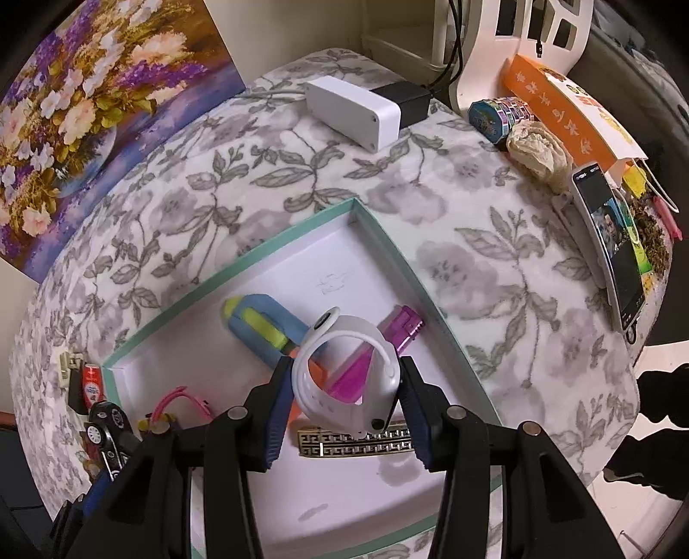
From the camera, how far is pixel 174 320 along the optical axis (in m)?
0.191

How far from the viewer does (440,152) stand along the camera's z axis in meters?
0.221

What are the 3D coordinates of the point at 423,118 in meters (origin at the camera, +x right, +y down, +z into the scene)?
(0.087, -0.194, 0.233)

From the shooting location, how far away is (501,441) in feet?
0.207

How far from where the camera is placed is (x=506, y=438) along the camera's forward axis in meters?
0.064

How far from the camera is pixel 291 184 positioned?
22.6 centimetres

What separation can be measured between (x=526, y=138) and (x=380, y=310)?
24.2 cm

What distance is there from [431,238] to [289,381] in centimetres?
15.5

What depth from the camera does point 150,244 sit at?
9.12 inches

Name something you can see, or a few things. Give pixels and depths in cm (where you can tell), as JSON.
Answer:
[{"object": "phone", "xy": [612, 241]}, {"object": "car", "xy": [108, 434]}, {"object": "orange carton", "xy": [569, 112]}, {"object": "white box", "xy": [349, 108], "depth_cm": 19.9}]

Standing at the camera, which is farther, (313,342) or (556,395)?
(556,395)

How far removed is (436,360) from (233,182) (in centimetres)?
24.7

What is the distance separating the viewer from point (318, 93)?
213 millimetres

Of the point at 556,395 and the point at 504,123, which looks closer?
the point at 556,395

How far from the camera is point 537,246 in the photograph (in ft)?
0.609

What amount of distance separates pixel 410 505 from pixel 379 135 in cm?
30.2

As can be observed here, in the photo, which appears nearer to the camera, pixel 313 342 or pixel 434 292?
pixel 313 342

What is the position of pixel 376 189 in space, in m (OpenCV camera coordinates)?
(0.028, -0.092, 0.215)
